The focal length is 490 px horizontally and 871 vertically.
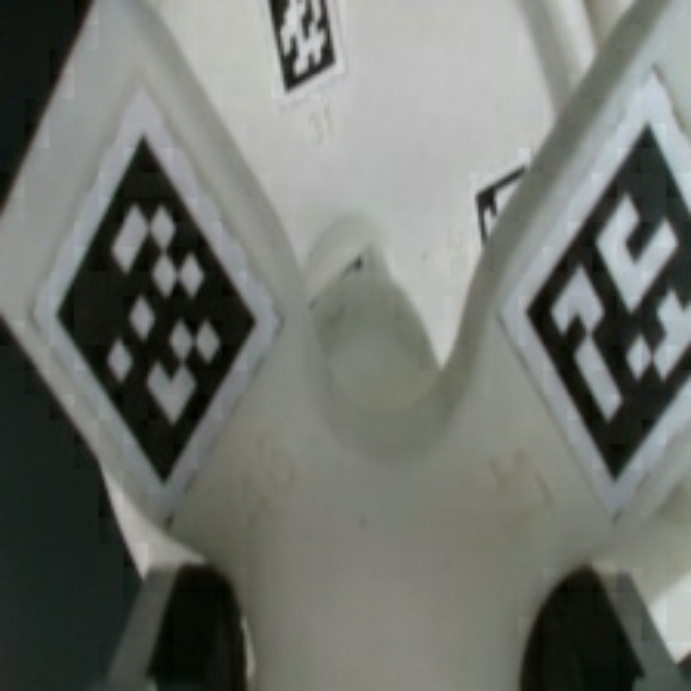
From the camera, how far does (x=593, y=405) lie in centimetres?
6.6

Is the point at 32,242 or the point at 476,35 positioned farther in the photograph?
the point at 476,35

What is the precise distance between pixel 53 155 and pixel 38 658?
0.211 m

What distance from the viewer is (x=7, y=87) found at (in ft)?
0.594

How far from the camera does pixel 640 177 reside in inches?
2.41

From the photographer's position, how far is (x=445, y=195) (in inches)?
8.03

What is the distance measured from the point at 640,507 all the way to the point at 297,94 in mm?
154

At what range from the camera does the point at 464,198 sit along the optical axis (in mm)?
206

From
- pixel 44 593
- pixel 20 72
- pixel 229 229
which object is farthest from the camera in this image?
pixel 44 593

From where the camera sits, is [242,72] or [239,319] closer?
[239,319]

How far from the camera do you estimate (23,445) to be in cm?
20.1

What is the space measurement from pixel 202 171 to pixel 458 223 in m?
0.156

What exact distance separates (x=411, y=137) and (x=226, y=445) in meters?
0.150

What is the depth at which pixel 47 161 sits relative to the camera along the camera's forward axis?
62 millimetres

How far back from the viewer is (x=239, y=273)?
6.4 centimetres

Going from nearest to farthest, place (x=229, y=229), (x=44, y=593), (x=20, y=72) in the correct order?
(x=229, y=229) < (x=20, y=72) < (x=44, y=593)

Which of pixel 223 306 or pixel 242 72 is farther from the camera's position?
pixel 242 72

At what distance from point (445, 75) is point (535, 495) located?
0.148 metres

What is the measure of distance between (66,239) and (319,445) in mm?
36

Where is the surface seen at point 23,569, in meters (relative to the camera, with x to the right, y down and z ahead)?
(-0.141, 0.056, 0.211)

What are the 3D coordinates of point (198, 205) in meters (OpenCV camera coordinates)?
(-0.019, -0.010, 0.063)

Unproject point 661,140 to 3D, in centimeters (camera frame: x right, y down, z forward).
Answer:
(3.9, -1.4, 6.1)

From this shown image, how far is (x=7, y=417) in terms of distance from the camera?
0.199 meters
